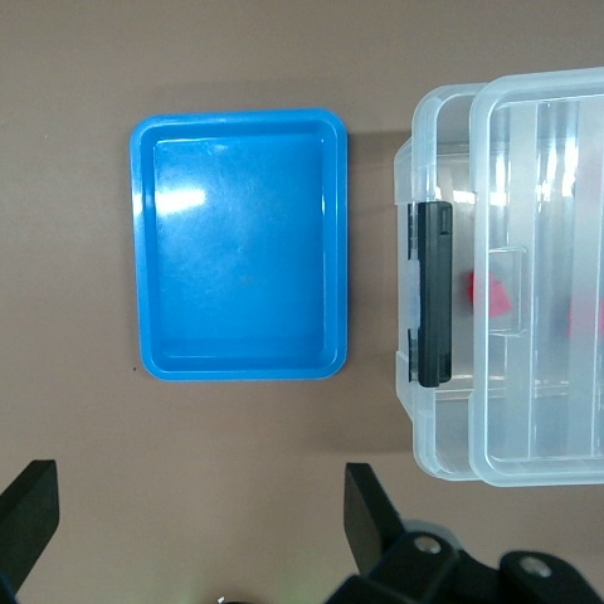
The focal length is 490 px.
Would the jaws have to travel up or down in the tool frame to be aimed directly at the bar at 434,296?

The gripper should go up.

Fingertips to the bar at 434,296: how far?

0.367 m from the fingertips.

